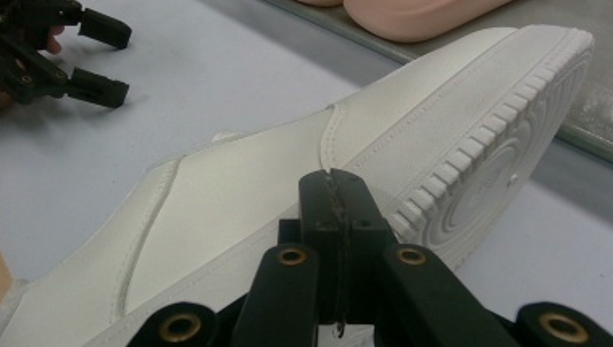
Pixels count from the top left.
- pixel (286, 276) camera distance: 6.4 cm
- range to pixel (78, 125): 28.3 cm
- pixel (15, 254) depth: 22.1 cm
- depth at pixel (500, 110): 11.2 cm
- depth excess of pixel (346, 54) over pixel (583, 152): 7.6 cm
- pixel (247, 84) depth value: 28.9 cm
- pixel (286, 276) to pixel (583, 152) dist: 23.8 cm
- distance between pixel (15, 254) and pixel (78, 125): 11.1 cm
